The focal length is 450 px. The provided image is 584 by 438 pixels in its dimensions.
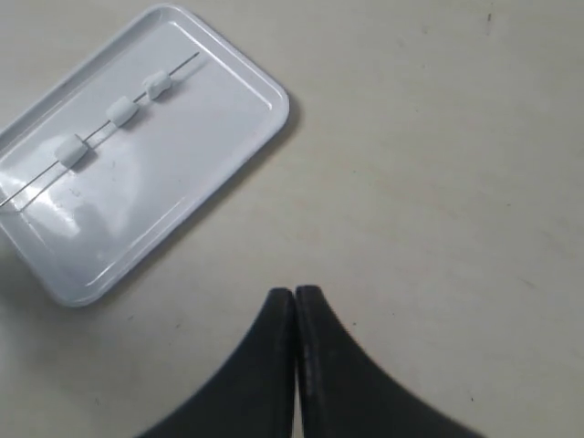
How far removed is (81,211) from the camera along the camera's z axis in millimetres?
398

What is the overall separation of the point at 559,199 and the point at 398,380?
0.188 m

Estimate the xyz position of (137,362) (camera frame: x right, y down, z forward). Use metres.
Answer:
(-0.119, 0.127, 0.353)

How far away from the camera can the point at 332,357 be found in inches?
3.23

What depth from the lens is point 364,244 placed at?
1.181 ft

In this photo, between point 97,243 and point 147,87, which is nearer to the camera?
point 97,243

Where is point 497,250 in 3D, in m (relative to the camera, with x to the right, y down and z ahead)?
(0.158, 0.039, 0.346)

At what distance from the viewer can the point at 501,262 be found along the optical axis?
343 millimetres

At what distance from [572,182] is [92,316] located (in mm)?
397

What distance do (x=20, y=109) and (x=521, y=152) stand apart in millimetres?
460

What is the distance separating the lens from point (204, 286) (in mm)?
365

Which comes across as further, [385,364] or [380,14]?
[380,14]

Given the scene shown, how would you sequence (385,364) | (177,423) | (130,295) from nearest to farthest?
(177,423) < (385,364) < (130,295)

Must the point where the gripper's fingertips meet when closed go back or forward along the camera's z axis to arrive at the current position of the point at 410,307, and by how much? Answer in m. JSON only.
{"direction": "forward", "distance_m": 0.221}

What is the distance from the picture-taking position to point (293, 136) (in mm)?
399

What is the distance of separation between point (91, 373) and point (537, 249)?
1.168ft

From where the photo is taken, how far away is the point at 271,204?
14.97 inches

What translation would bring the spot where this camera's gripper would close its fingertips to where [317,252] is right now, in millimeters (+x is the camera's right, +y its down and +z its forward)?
(20, 9, 242)

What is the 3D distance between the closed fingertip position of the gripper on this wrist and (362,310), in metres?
0.236

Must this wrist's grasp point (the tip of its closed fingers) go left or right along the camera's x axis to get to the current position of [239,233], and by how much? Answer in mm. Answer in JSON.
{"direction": "left", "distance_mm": 44}

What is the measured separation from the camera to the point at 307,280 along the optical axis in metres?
0.356

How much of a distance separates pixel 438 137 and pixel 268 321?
0.323 m

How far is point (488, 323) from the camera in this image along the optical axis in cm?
33.1

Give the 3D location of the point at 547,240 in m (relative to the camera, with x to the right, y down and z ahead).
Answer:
(0.194, 0.031, 0.344)

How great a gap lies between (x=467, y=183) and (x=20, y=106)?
422mm

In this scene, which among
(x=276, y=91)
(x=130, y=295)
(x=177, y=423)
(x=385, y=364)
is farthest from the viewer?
(x=276, y=91)
